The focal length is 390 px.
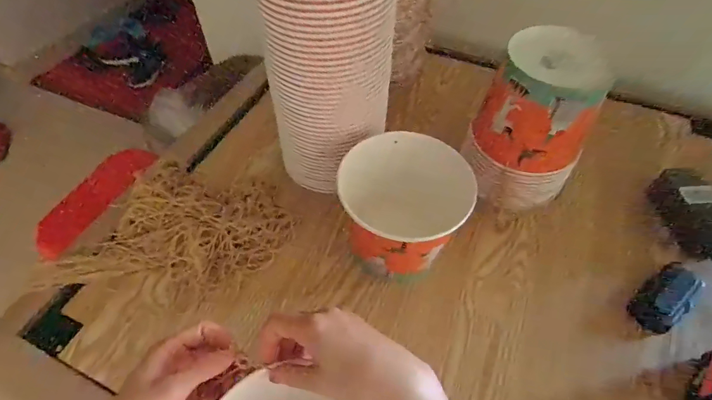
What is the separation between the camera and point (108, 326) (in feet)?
1.564

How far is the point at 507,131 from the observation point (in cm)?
52.3

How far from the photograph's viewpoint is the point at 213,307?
1.631ft

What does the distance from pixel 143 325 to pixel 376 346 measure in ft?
1.099

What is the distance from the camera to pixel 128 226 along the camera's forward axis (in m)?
0.535

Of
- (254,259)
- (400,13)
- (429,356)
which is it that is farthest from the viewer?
(400,13)

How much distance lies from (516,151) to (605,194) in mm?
312

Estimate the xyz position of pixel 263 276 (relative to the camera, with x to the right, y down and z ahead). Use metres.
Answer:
(-0.124, 0.103, 0.526)

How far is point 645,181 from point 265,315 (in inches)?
25.59

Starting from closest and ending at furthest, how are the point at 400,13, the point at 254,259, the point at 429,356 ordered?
the point at 429,356 < the point at 254,259 < the point at 400,13

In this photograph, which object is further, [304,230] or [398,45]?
[398,45]

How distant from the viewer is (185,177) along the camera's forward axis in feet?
1.998

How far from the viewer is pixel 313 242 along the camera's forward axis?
0.550 m

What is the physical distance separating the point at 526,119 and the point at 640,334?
30.6 centimetres

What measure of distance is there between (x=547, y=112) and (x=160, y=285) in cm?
53.1

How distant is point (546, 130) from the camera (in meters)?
0.489

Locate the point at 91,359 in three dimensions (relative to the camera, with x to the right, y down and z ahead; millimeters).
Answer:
(-308, 186, 456)

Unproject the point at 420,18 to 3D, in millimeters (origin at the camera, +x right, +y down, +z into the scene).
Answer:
(118, -333, 717)

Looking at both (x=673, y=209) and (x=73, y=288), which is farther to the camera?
(x=673, y=209)

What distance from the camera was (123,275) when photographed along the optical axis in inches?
20.03

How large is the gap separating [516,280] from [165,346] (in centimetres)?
43.1

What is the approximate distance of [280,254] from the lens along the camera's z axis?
1.764 feet
